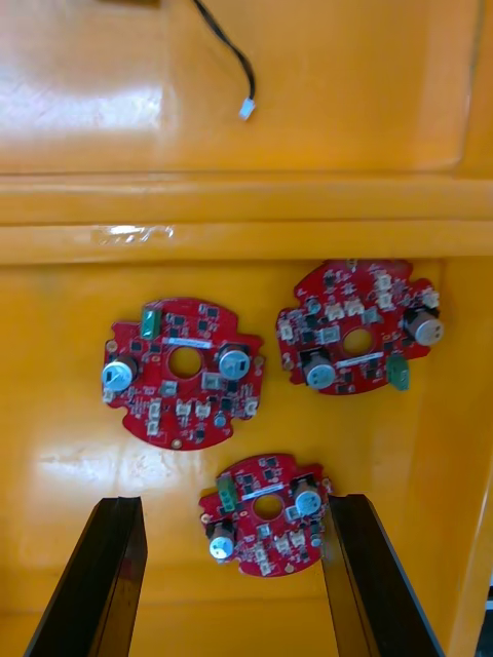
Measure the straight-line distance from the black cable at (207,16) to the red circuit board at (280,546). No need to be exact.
About 31 centimetres
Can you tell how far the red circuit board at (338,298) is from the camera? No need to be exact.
About 22 centimetres
